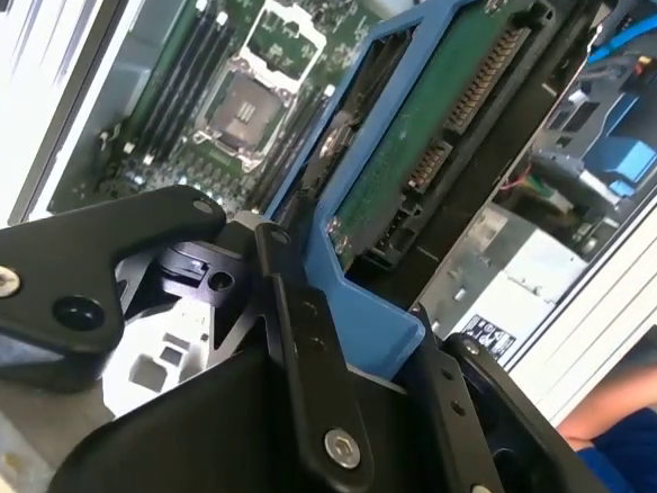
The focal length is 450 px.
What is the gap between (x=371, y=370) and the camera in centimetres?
11.3

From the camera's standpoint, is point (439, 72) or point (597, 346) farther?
point (597, 346)

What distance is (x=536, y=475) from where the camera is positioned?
93mm

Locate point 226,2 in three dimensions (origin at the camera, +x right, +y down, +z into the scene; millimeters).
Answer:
(-95, -227, 412)

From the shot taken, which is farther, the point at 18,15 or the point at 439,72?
the point at 18,15

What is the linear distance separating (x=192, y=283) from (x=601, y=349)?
44.3 centimetres

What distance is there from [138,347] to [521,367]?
16.79 inches

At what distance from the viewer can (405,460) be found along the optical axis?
82mm

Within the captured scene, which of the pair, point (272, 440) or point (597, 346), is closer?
point (272, 440)

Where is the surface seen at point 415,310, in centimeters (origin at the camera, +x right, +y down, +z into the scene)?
(2.4, 1.7, 12.1)

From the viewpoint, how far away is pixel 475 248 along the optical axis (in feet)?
1.381

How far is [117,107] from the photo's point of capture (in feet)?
1.305

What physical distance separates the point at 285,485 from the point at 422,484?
0.096 ft

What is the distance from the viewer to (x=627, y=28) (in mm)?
348

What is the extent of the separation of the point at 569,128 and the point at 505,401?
0.354 meters

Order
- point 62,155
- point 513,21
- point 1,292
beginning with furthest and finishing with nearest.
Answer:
point 62,155
point 513,21
point 1,292

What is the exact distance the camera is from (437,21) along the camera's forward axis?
12.9 centimetres

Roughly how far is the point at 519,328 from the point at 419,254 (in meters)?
0.320

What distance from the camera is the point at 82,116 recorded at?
11.62 inches

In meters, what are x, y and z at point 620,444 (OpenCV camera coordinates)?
(0.554, 0.375, 0.849)

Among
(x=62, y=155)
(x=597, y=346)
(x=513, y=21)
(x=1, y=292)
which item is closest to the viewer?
(x=1, y=292)

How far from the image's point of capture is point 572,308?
0.395 metres

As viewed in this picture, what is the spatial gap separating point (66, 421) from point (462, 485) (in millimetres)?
62
